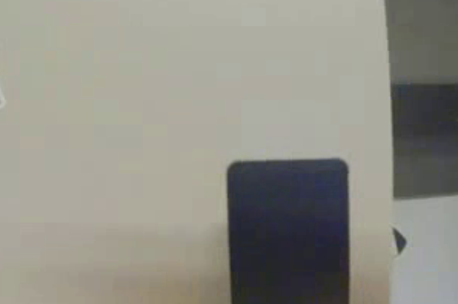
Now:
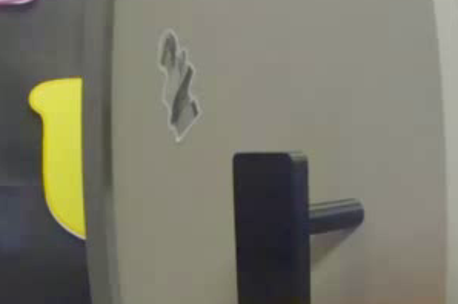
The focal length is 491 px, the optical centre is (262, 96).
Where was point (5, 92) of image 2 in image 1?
out of view
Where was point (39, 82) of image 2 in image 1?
out of view
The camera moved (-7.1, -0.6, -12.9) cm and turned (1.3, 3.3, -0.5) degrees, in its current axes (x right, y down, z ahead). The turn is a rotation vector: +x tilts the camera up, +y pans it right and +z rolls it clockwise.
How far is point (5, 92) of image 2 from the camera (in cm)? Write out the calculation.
Same point in image 1: out of view, so can't triangulate
Estimated depth ≈ 52.6 cm
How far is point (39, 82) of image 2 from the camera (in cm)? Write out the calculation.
Same point in image 1: out of view, so can't triangulate
Estimated depth ≈ 53.7 cm
